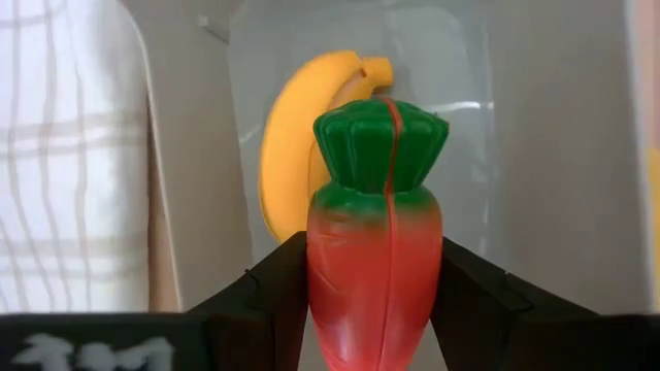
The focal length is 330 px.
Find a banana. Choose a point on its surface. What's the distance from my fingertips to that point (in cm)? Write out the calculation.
Where the fingertips would meet: at (364, 244), depth ≈ 10.9 cm
Banana: at (337, 78), depth ≈ 13.1 cm
Ahead = object depth − fingertip depth = 13.1 − 10.9 = 2.2 cm
Right of the fingertips ≈ -0.8 cm
Down from the fingertips ≈ -6.2 cm
Total distance = √(ahead² + right² + down²) = √(2.2² + (-0.8)² + (-6.2)²) = 6.6 cm
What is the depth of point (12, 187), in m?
0.18
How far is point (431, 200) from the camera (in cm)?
8.2
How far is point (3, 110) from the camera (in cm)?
17.8
